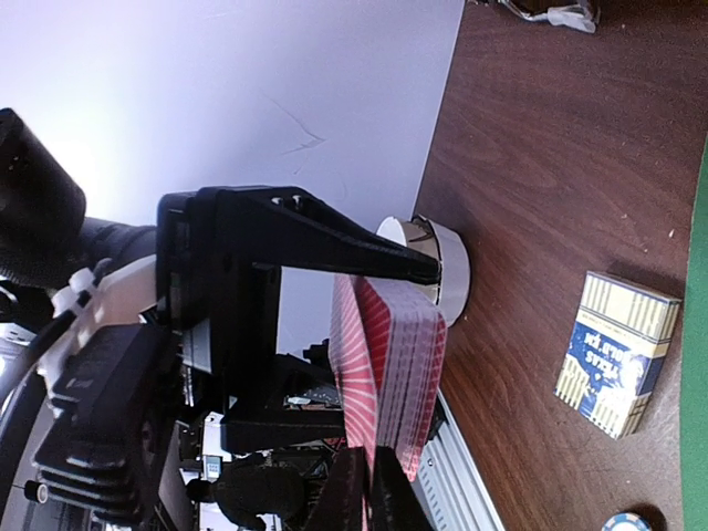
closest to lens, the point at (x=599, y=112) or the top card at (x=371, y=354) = top card at (x=371, y=354)
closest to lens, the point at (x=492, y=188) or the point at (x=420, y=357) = point at (x=420, y=357)
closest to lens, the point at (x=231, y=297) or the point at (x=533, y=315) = point at (x=231, y=297)
